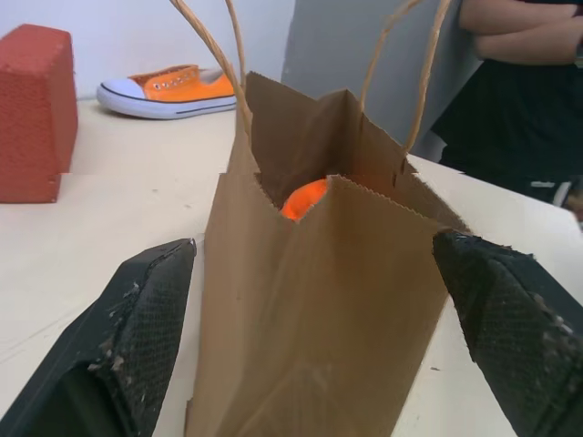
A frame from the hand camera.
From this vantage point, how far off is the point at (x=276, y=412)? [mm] about 131 mm
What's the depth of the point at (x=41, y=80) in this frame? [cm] about 26.0 cm
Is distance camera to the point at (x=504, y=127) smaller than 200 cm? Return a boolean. true
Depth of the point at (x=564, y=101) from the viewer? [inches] about 32.8 in
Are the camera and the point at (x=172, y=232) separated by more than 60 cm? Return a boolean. false
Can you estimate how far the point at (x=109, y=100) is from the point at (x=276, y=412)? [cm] about 50.7 cm
